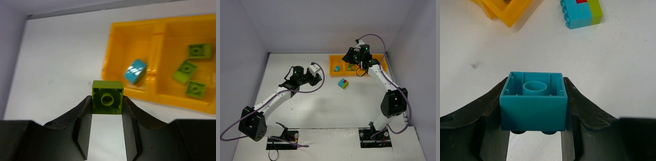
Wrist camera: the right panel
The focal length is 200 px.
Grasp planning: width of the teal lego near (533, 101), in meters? about 0.033 m
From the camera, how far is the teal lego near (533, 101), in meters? about 0.101 m
